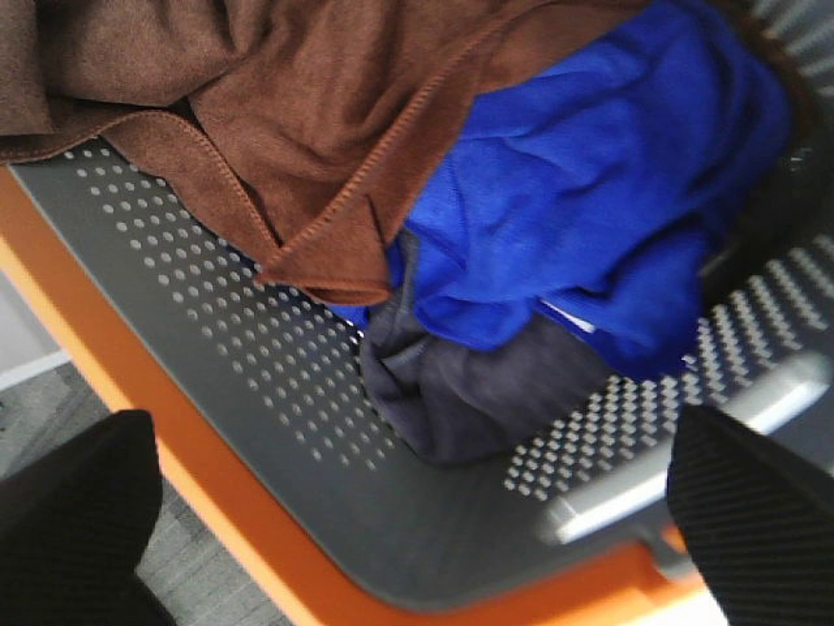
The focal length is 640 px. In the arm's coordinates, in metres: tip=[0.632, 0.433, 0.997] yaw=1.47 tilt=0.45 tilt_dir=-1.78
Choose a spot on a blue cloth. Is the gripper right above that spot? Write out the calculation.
Blue cloth: at (587, 196)
Spot straight below the gripper: (588, 242)
Offset right in the picture ≈ -0.003 m
Offset up in the picture ≈ 0.019 m
Picture right, in the arm's axes = (cos(yaw), sin(yaw)) = (cos(1.47), sin(1.47)) = (0.101, 0.995)
Picture up, in the arm's axes = (-sin(yaw), cos(yaw)) = (-0.995, 0.101)
Move = offset right · picture right + offset up · picture up = -0.003 · (0.101, 0.995) + 0.019 · (-0.995, 0.101) = (-0.019, -0.001) m
New position = tip + move = (0.632, 0.433) + (-0.019, -0.001) = (0.613, 0.432) m
Length of the move = √((-0.019)² + (-0.001)²) = 0.019 m
Lined up (within 0.02 m)? 0.019 < 0.02, so yes
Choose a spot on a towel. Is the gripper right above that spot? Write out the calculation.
Towel: at (301, 106)
Spot straight below the gripper: (588, 242)
Offset right in the picture ≈ -0.135 m
Offset up in the picture ≈ 0.052 m
Picture right, in the arm's axes = (cos(yaw), sin(yaw)) = (cos(1.47), sin(1.47)) = (0.101, 0.995)
Picture up, in the arm's axes = (-sin(yaw), cos(yaw)) = (-0.995, 0.101)
Move = offset right · picture right + offset up · picture up = -0.135 · (0.101, 0.995) + 0.052 · (-0.995, 0.101) = (-0.065, -0.129) m
New position = tip + move = (0.632, 0.433) + (-0.065, -0.129) = (0.567, 0.304) m
Length of the move = √((-0.065)² + (-0.129)²) = 0.144 m
Lined up (within 0.02 m)? 0.144 ≥ 0.02, so no
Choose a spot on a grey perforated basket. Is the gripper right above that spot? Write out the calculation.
Grey perforated basket: at (236, 339)
Spot straight below the gripper: (588, 242)
Offset right in the picture ≈ -0.144 m
Offset up in the picture ≈ -0.051 m
Picture right, in the arm's axes = (cos(yaw), sin(yaw)) = (cos(1.47), sin(1.47)) = (0.101, 0.995)
Picture up, in the arm's axes = (-sin(yaw), cos(yaw)) = (-0.995, 0.101)
Move = offset right · picture right + offset up · picture up = -0.144 · (0.101, 0.995) + (-0.051) · (-0.995, 0.101) = (0.036, -0.148) m
New position = tip + move = (0.632, 0.433) + (0.036, -0.148) = (0.668, 0.285) m
Length of the move = √(0.036² + (-0.148)²) = 0.152 m
Lined up (within 0.02 m)? 0.152 ≥ 0.02, so no
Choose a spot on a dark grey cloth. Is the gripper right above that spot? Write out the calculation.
Dark grey cloth: at (469, 393)
Spot straight below the gripper: (588, 242)
Offset right in the picture ≈ -0.049 m
Offset up in the picture ≈ -0.082 m
Picture right, in the arm's axes = (cos(yaw), sin(yaw)) = (cos(1.47), sin(1.47)) = (0.101, 0.995)
Picture up, in the arm's axes = (-sin(yaw), cos(yaw)) = (-0.995, 0.101)
Move = offset right · picture right + offset up · picture up = -0.049 · (0.101, 0.995) + (-0.082) · (-0.995, 0.101) = (0.077, -0.057) m
New position = tip + move = (0.632, 0.433) + (0.077, -0.057) = (0.709, 0.376) m
Length of the move = √(0.077² + (-0.057)²) = 0.096 m
Lined up (within 0.02 m)? 0.096 ≥ 0.02, so no
